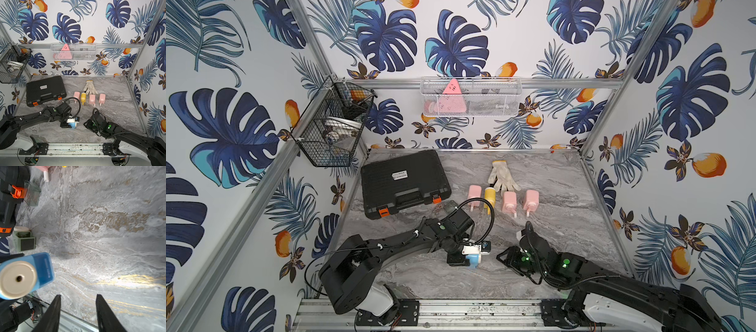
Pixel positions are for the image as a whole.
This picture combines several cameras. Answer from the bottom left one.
> From the wrist camera, does the green sharpener at (x=23, y=241) show up left or right of the gripper?
Left!
> Along the gripper's axis, how far is the green sharpener at (x=23, y=241) ahead of the jaws in centimetres?
Approximately 22.1 centimetres.
